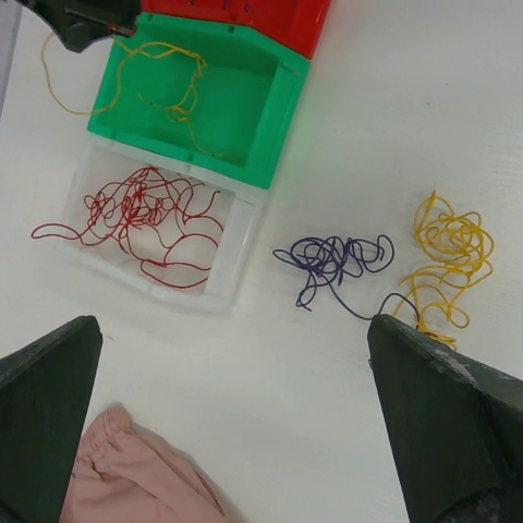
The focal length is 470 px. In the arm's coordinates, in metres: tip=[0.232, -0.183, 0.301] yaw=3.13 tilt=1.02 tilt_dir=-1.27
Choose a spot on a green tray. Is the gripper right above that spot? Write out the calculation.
Green tray: pixel (250, 86)
Where the gripper would land: (387, 300)
Offset right in the image: about -0.124 m
Offset up in the image: about 0.212 m
Image right, in the arm's axes = (cos(yaw), sin(yaw)) = (cos(3.13), sin(3.13)) = (-1.000, 0.012)
Image up, in the arm's axes = (-sin(yaw), cos(yaw)) = (-0.012, -1.000)
Move = offset right * image right + offset up * image up = -0.124 * (-1.000, 0.012) + 0.212 * (-0.012, -1.000) = (0.121, -0.213) m
Goal = tip + move = (0.232, -0.183) + (0.121, -0.213) = (0.353, -0.396) m
Length of the move = sqrt(0.121^2 + (-0.213)^2) = 0.245 m
Lined up (within 0.02 m)? 0.245 >= 0.02, so no
